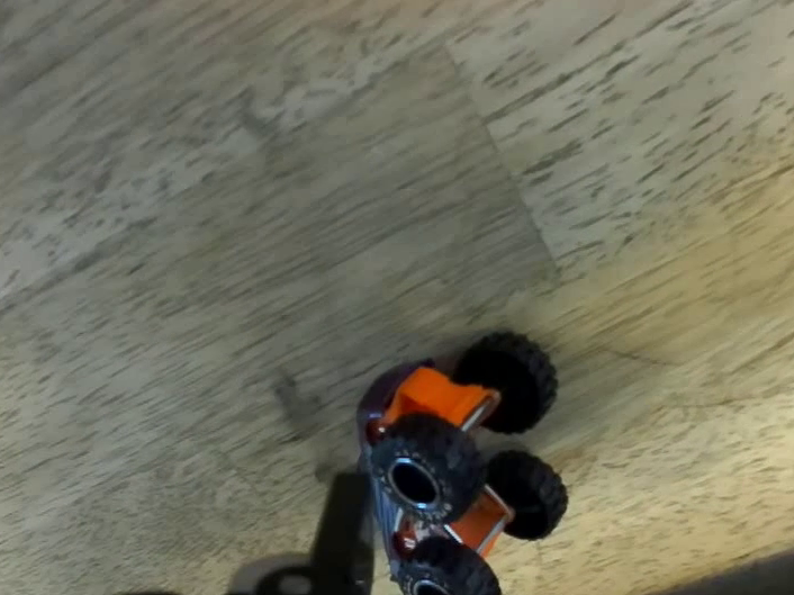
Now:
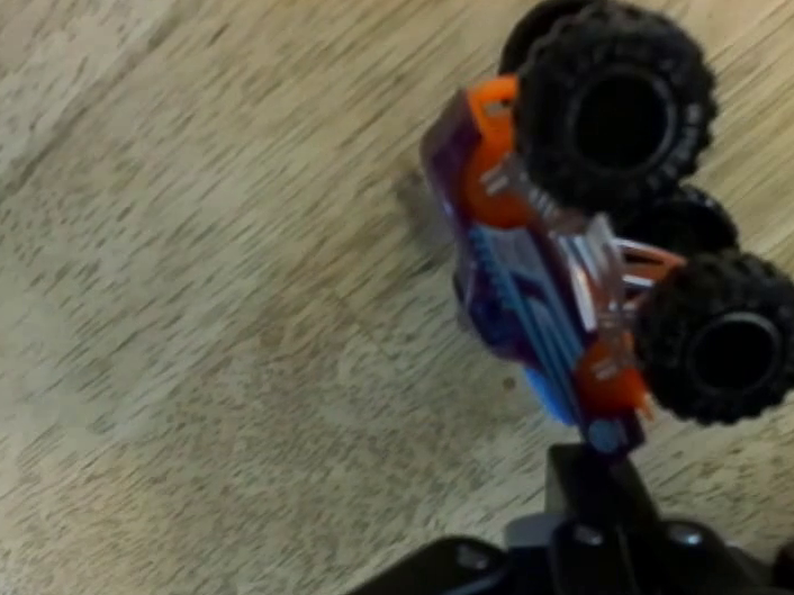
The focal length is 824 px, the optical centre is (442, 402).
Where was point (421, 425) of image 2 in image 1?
[280, 538]
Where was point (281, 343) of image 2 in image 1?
[172, 477]
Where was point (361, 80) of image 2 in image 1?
[253, 314]
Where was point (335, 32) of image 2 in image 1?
[234, 280]
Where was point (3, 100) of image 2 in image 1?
out of view
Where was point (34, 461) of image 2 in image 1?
out of view
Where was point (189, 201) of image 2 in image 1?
[102, 377]
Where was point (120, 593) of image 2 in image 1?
out of view
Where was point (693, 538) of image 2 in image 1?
on the gripper
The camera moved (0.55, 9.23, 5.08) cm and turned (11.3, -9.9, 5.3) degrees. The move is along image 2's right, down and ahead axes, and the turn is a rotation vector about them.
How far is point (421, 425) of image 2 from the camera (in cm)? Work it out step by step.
In image 1: (280, 538)
Lens distortion: small
Corrected for the turn = (280, 538) rotated by (-11.3, 9.9, -5.3) degrees = (441, 718)
Shift in y = 718 − 425 = 293 px
Pixels from centre = 718 − 402 = 316 px
Depth = (focal length × move down − pixels from centre × move ahead) / shift = (824 × 9.23 − 316 × 5.08) / 293 = (7605.52 − 1605.28) / 293 = 6000.24 / 293 = 20.5 cm
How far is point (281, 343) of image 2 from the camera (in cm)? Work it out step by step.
In image 1: (172, 477)
Lens distortion: small
Corrected for the turn = (172, 477) rotated by (-11.3, 9.9, -5.3) degrees = (331, 658)
Shift in y = 658 − 343 = 315 px
Pixels from centre = 658 − 402 = 256 px
Depth = (focal length × move down − pixels from centre × move ahead) / shift = (824 × 9.23 − 256 × 5.08) / 315 = (7605.52 − 1300.48) / 315 = 6305.04 / 315 = 20.0 cm
